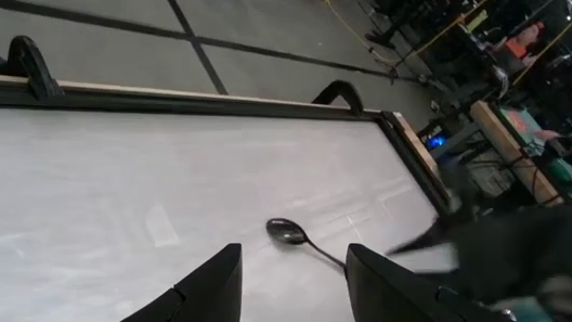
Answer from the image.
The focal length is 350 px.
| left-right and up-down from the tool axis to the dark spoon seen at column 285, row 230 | right by 2 cm, then down by 14 cm |
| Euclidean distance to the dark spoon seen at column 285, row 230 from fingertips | 35 cm |
